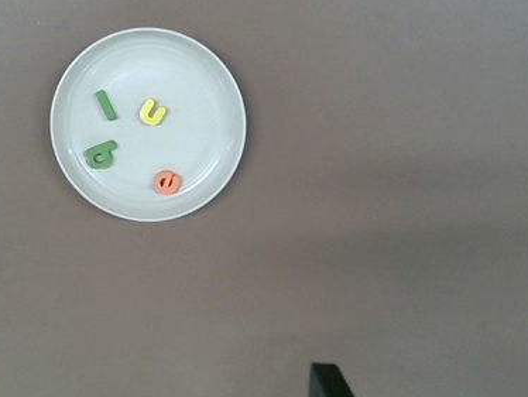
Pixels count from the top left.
- the plate seen at (147,106) width across: 20 cm
- camera range to the plate seen at (147,106): 57 cm
